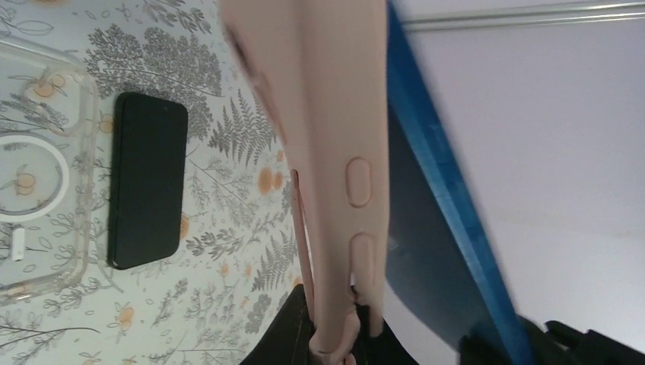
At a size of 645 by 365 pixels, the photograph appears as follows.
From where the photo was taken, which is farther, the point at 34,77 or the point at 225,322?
the point at 225,322

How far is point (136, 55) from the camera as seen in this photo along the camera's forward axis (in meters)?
0.272

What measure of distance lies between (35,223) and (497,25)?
81.8 centimetres

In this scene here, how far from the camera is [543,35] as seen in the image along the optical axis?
0.673 m

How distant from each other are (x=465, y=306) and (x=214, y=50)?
365mm

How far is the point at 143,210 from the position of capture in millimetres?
284

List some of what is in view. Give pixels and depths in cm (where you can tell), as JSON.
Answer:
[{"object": "pink phone case", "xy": [327, 152], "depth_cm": 4.8}, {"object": "blue phone", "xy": [434, 191], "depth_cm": 5.7}, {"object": "white ring", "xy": [39, 175]}, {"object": "black phone", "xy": [147, 179], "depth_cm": 28.5}]

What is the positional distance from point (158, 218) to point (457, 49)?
700 millimetres

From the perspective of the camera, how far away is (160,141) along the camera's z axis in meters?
0.292

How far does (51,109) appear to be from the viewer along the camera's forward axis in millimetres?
217

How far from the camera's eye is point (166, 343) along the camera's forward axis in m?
0.332

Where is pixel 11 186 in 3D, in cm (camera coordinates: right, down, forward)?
(-19.2, 0.3, 20.0)

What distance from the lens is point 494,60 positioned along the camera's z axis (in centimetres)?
70.4

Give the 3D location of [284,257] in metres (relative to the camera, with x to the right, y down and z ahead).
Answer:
(-0.069, 0.131, 0.570)

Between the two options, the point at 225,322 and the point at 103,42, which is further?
the point at 225,322

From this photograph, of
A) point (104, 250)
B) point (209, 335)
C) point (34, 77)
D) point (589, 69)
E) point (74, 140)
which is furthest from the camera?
point (589, 69)

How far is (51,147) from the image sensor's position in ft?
0.712

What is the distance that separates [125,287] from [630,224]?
0.841 m
